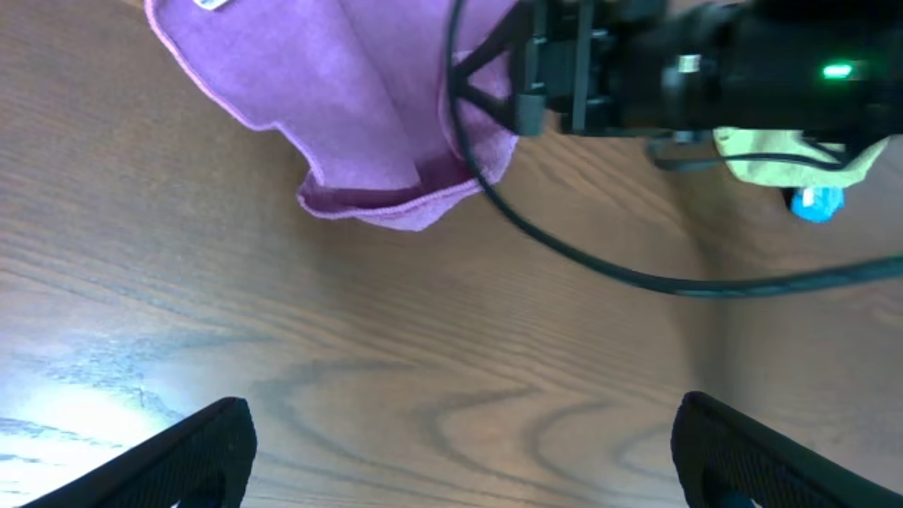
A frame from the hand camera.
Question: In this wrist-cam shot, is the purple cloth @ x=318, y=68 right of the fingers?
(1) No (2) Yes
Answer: (1)

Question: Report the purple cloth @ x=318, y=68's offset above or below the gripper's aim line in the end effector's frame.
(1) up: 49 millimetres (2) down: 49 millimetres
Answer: (1)

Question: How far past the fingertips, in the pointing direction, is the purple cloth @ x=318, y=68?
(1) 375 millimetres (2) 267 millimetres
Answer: (2)

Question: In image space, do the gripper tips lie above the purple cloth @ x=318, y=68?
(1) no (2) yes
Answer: (1)

